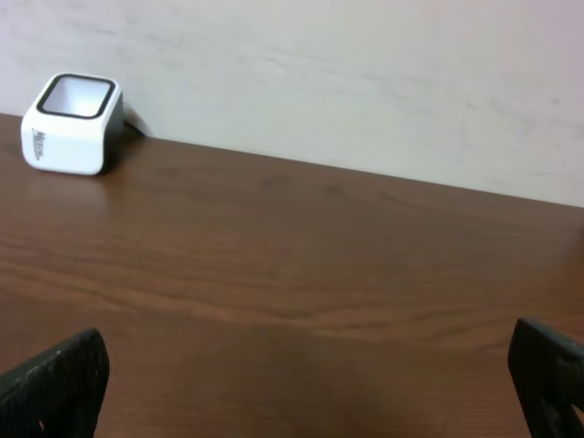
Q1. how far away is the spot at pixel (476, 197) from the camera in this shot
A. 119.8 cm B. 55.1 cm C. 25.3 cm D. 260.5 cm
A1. B.

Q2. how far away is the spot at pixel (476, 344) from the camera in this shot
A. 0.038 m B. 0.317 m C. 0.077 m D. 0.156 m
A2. B.

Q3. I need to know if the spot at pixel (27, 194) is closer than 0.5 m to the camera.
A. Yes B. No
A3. A.

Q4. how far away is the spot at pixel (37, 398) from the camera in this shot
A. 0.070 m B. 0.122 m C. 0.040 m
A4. A.

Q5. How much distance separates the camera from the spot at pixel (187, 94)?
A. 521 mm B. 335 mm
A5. A.

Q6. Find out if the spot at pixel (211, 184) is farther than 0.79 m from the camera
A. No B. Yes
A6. A.

